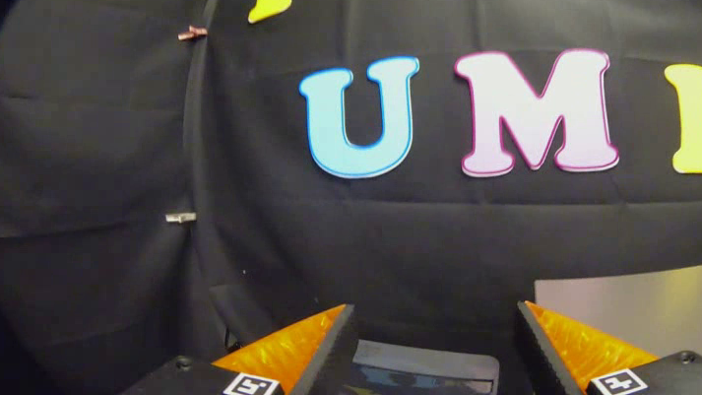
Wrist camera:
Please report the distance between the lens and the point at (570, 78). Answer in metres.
0.544
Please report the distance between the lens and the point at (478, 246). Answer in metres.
0.696
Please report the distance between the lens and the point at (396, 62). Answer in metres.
0.731
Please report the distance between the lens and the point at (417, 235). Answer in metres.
0.762
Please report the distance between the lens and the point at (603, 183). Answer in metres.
0.544
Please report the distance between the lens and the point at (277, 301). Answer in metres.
1.027
